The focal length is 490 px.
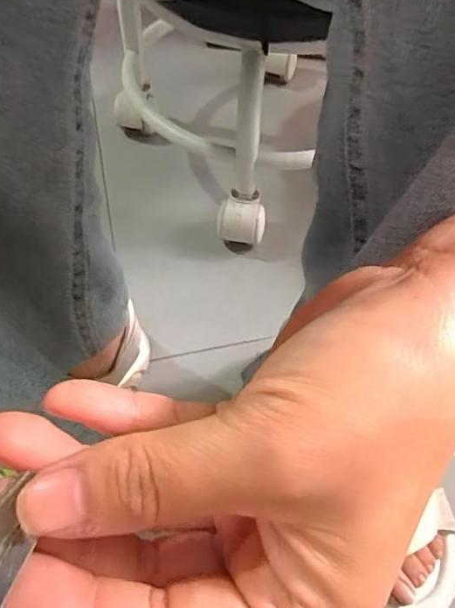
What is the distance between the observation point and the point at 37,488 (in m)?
0.100

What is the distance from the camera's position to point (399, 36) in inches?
6.34

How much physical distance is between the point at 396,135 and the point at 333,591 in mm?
159

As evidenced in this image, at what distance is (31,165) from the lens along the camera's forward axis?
213 mm

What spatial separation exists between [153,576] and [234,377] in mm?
352

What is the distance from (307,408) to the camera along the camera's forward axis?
3.51 inches

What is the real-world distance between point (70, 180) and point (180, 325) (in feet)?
0.875

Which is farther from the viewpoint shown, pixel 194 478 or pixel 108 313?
pixel 108 313

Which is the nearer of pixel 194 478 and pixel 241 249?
pixel 194 478

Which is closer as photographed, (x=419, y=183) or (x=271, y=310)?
(x=419, y=183)

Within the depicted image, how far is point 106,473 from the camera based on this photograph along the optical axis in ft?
0.318

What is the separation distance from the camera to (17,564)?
0.095 m

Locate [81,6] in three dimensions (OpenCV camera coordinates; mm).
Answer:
(-51, -104, 187)

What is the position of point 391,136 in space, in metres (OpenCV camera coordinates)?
(0.063, -0.063, 0.188)

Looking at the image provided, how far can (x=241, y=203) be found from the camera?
0.521 m

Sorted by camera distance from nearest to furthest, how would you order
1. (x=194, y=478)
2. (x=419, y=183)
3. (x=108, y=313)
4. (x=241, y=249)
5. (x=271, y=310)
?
1. (x=194, y=478)
2. (x=419, y=183)
3. (x=108, y=313)
4. (x=271, y=310)
5. (x=241, y=249)

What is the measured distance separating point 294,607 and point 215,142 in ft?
1.513

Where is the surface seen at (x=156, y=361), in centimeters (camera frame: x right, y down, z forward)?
(-6.6, 5.5, 46.3)

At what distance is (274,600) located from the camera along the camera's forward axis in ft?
0.310

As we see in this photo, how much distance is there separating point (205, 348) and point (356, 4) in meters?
0.343

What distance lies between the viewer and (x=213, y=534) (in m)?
0.120

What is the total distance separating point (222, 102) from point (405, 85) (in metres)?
0.559

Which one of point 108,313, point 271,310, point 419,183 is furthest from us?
point 271,310
